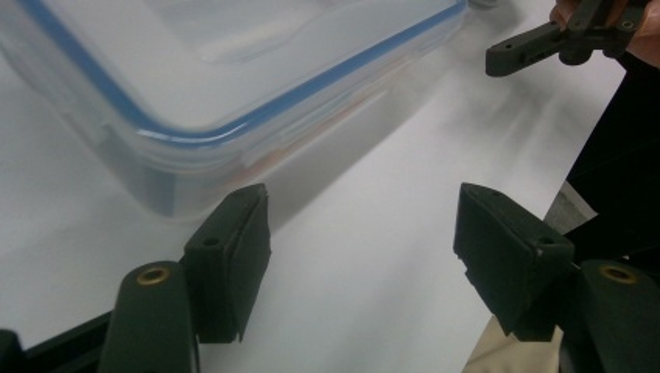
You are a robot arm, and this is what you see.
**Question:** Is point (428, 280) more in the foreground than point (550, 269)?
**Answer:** no

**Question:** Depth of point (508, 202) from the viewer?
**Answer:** 8.7cm

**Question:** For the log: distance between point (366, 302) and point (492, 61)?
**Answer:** 15.9cm

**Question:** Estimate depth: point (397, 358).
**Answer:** 15.4cm

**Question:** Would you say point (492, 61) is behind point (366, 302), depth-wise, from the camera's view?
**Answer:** yes

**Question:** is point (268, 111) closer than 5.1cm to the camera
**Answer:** no

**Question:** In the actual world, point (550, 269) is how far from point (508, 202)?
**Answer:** 2.3cm

